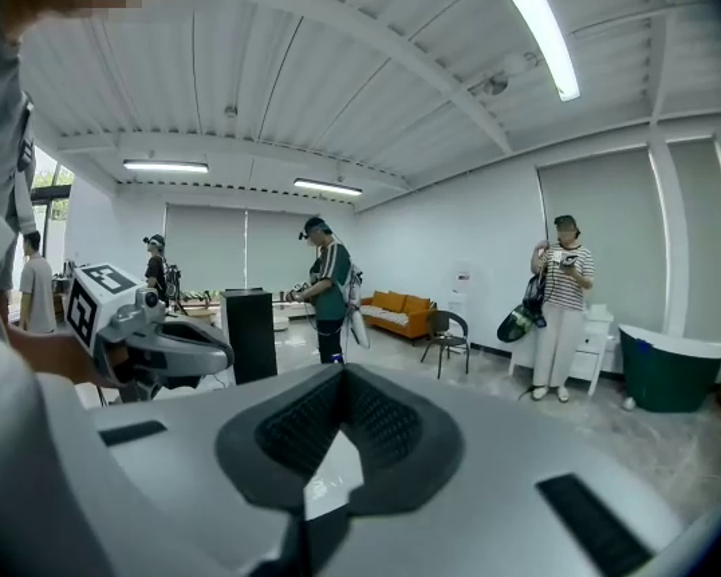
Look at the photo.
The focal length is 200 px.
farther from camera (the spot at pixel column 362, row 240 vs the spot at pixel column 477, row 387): the spot at pixel column 362, row 240
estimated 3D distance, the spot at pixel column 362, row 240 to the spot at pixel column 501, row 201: 10.4ft
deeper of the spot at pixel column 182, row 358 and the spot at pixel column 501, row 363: the spot at pixel column 501, row 363
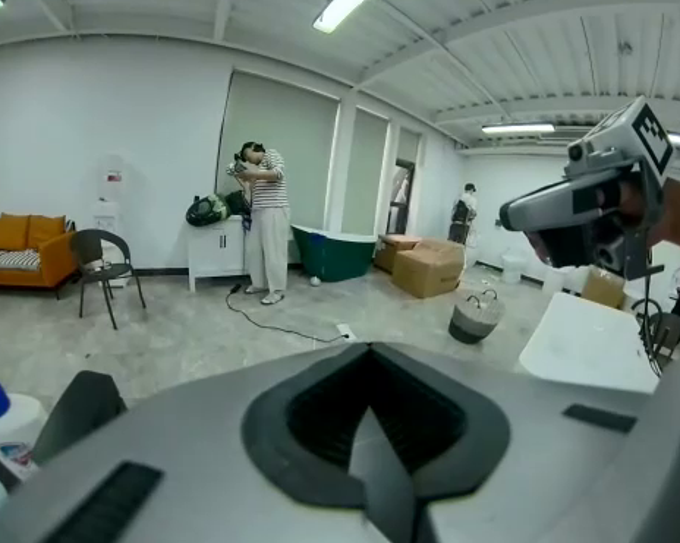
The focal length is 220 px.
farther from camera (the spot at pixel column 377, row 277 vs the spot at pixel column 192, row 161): the spot at pixel column 377, row 277
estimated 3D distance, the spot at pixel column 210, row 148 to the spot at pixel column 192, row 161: 0.8ft
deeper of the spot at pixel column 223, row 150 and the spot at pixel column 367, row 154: the spot at pixel column 367, row 154
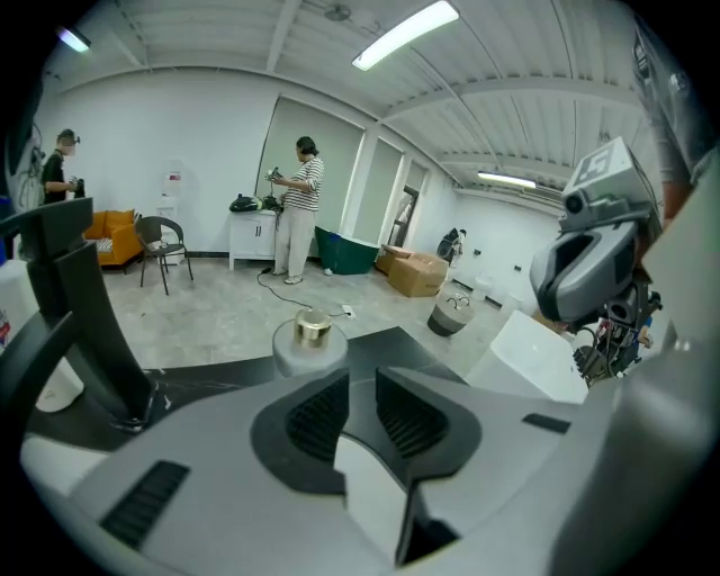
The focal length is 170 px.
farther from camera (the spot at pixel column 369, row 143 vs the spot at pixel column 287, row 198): the spot at pixel column 369, row 143
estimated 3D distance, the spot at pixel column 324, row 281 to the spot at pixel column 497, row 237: 14.1ft
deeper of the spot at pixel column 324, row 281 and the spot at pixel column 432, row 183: the spot at pixel column 432, row 183
